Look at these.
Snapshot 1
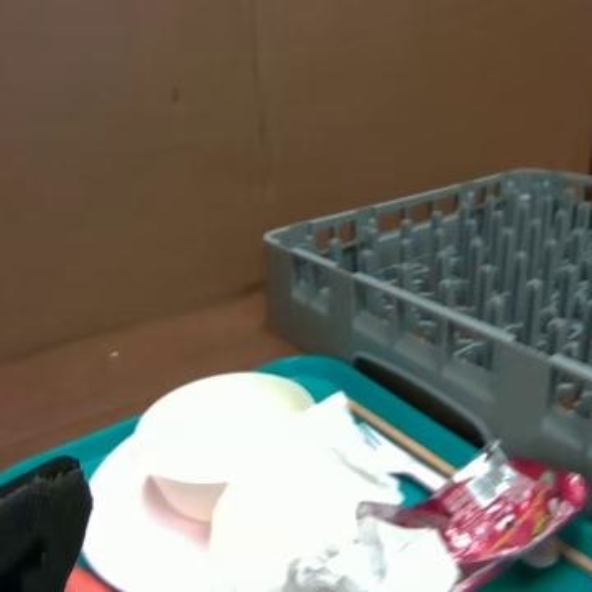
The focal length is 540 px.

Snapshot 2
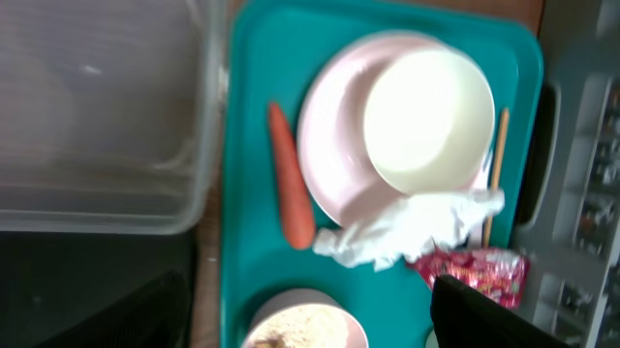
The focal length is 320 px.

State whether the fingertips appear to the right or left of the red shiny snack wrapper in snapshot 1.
left
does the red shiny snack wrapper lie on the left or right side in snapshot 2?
right
